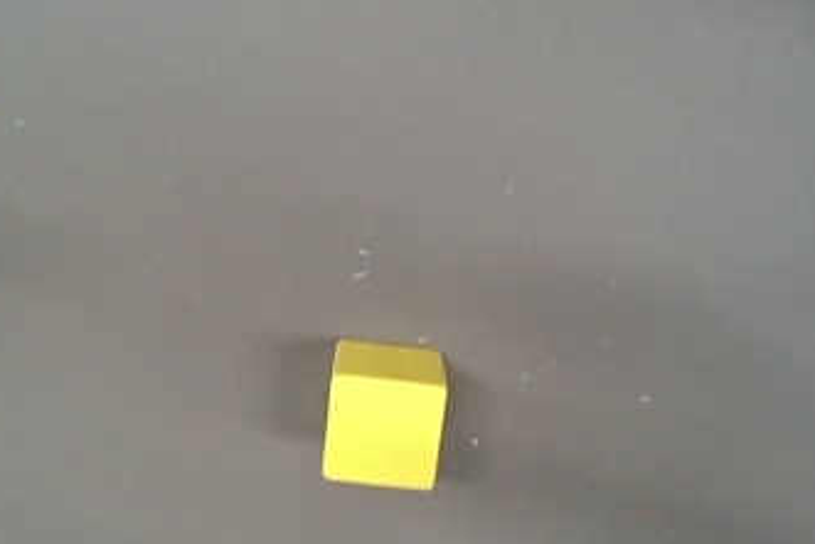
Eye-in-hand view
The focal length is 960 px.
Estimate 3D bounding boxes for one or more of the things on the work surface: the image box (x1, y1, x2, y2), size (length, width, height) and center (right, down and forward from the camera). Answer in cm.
- yellow cube: [323, 340, 448, 490], [5.3, 4.8, 5.2], [-1.0, 6.0, 42.9] cm

